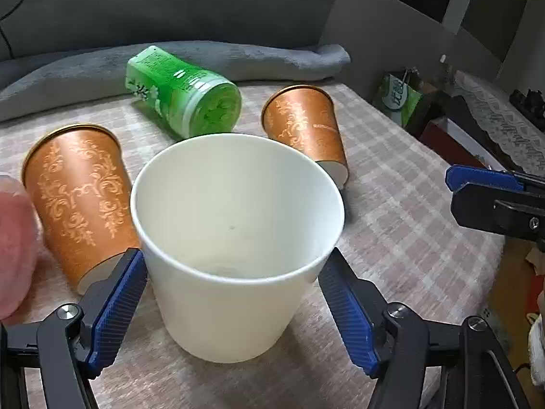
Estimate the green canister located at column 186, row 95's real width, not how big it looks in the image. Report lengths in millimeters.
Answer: 61
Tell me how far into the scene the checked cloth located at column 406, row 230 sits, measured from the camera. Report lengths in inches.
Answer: 9.4
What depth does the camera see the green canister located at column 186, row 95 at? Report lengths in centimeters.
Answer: 23.7
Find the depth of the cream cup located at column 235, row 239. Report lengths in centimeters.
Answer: 15.6
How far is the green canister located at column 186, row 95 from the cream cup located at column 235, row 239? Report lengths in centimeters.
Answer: 13.5
